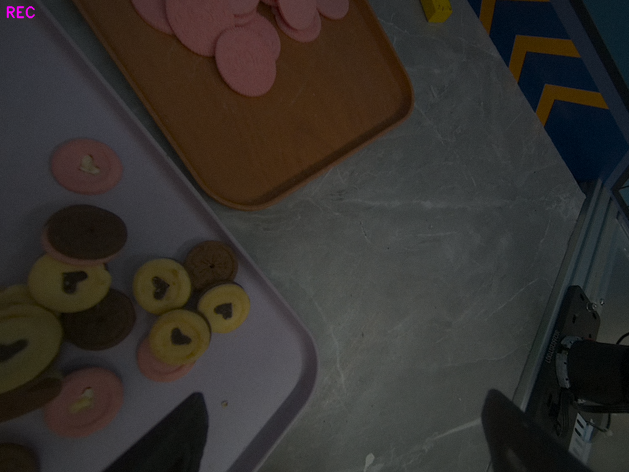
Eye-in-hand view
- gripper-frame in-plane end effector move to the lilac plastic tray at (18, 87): left 7.1 inches; up 3.6 inches
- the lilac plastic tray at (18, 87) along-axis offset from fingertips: 4.5 inches
